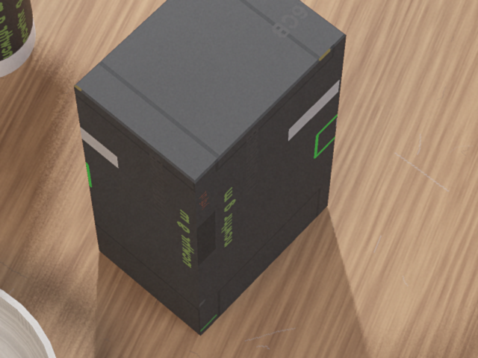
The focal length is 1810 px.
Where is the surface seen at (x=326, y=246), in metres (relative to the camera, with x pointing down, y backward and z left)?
(0.033, -0.886, -0.043)

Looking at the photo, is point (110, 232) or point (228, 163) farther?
point (110, 232)

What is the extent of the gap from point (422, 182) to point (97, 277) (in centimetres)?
16.8

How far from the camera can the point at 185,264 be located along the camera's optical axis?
80.2 cm

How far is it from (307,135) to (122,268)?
13.2cm

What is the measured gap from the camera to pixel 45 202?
89.6 centimetres

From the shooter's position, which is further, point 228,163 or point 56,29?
point 56,29

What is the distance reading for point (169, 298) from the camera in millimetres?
856

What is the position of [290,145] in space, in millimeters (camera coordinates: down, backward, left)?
(-14, -787, -23)

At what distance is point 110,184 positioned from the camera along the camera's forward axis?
79.7 centimetres

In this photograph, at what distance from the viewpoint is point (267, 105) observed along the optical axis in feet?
2.412

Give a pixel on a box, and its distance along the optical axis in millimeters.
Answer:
[210,145], 727 millimeters

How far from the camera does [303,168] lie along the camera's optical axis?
32.42 inches

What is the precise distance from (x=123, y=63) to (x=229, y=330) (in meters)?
0.176

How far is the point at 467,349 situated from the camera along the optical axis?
862mm

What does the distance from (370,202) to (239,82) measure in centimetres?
17.7

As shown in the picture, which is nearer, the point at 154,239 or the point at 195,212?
the point at 195,212

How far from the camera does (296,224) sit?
872mm
